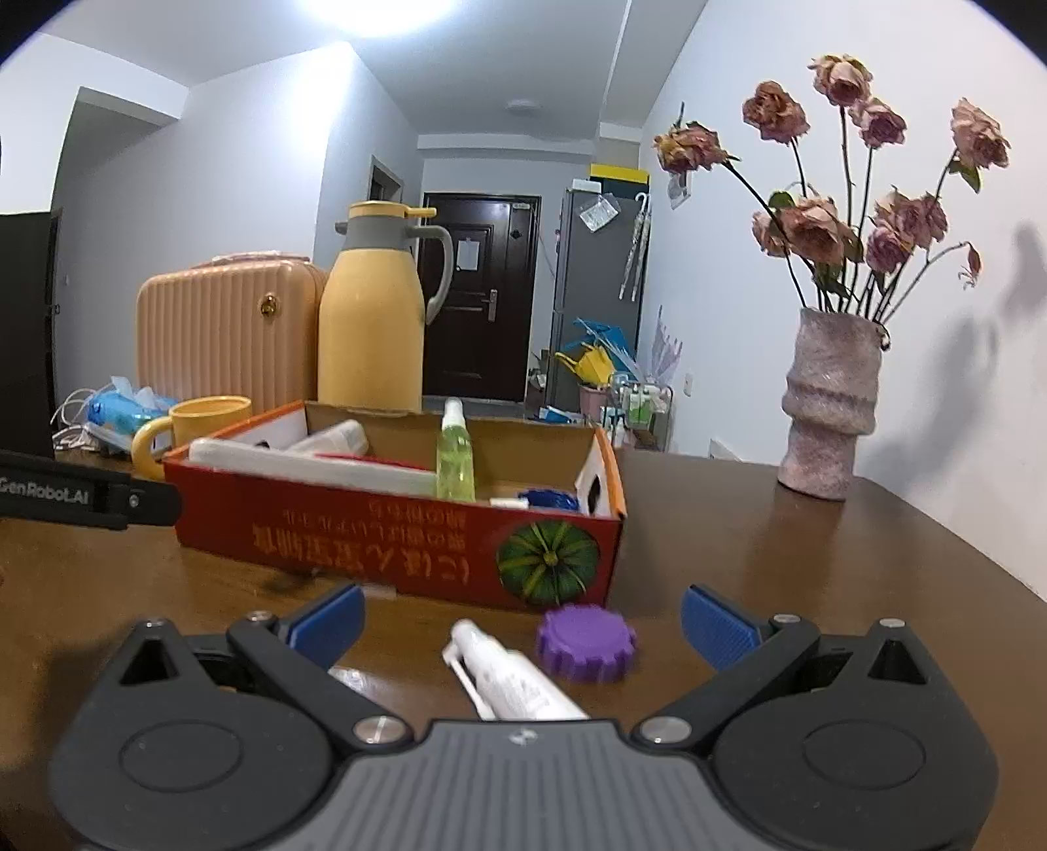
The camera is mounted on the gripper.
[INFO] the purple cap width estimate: 0.05 metres
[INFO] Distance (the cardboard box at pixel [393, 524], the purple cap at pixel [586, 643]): 0.13 metres
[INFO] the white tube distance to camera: 0.20 metres
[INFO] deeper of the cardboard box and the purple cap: the cardboard box
